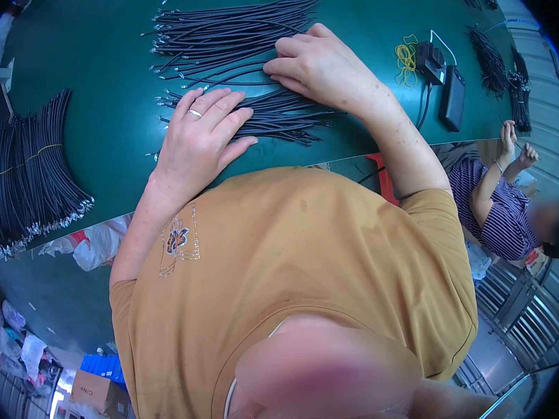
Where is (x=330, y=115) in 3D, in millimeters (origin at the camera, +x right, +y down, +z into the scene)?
(81, -146, 306)

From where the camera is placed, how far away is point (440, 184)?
0.866ft

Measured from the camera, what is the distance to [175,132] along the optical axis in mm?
217

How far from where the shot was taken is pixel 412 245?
18.9 cm

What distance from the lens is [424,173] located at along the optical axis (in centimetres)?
26.0

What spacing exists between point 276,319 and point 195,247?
108 millimetres

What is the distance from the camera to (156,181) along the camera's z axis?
0.781ft

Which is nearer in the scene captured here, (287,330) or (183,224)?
(287,330)

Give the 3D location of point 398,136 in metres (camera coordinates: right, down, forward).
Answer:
(0.153, -0.093, 0.233)

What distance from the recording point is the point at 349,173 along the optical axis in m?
1.203

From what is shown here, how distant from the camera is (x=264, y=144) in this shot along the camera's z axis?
0.299 metres

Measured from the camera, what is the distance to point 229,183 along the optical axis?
0.267 metres

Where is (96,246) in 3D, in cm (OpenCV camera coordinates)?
(-56.4, 11.6, 47.9)

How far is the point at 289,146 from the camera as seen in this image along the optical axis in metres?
0.309

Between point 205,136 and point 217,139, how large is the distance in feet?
0.046

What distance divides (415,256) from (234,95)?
275 mm

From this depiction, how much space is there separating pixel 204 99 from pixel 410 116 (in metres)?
0.364

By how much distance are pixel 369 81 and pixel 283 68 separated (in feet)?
0.331

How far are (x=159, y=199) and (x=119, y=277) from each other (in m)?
0.158
